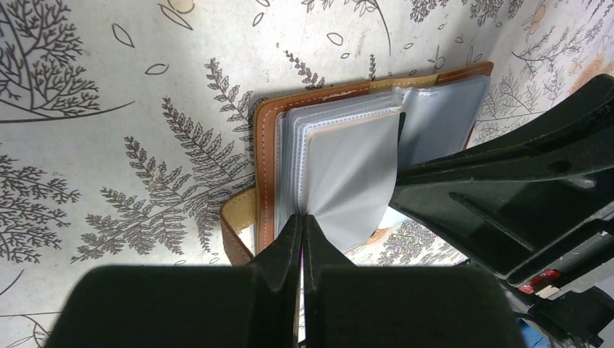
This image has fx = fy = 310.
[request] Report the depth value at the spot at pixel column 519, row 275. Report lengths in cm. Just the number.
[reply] 15.8
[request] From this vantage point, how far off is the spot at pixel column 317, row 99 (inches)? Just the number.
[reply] 5.1
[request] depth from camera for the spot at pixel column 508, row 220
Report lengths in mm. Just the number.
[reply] 156
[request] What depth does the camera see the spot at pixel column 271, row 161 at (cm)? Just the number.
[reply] 12.8
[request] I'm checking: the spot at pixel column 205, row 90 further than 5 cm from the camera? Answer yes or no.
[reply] Yes.
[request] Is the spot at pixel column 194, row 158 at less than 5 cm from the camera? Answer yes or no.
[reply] No.
